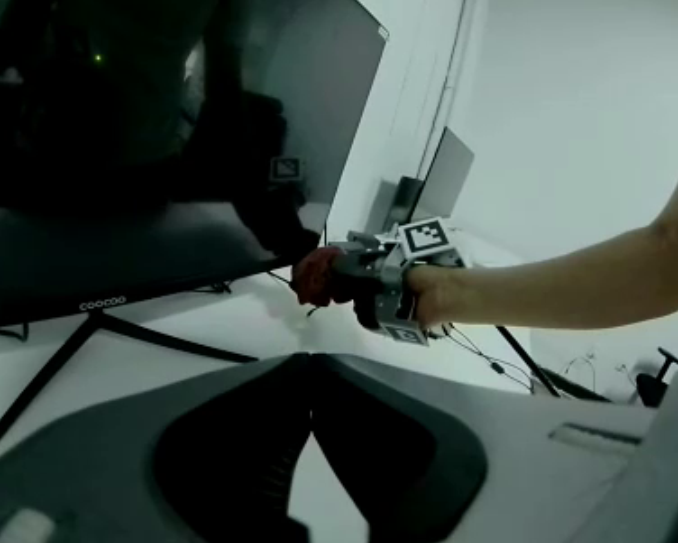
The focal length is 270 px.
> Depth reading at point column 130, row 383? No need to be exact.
25 centimetres
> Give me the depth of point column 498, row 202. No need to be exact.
163 centimetres
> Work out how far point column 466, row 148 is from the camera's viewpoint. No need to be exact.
109 centimetres
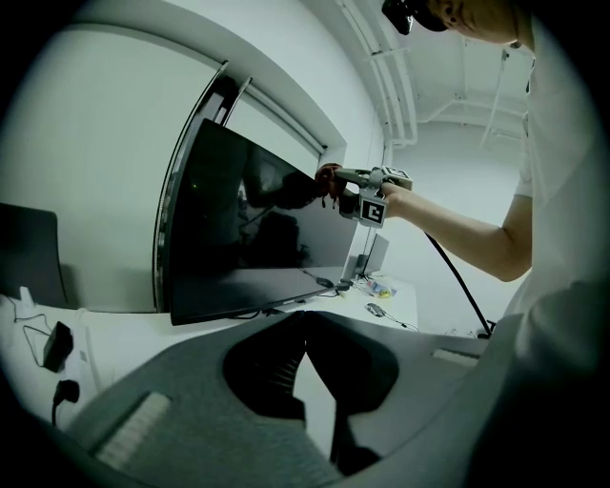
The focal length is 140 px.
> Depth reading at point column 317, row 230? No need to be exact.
43 centimetres
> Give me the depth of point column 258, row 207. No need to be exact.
27 centimetres
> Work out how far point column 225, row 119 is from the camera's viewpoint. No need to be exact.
49 centimetres
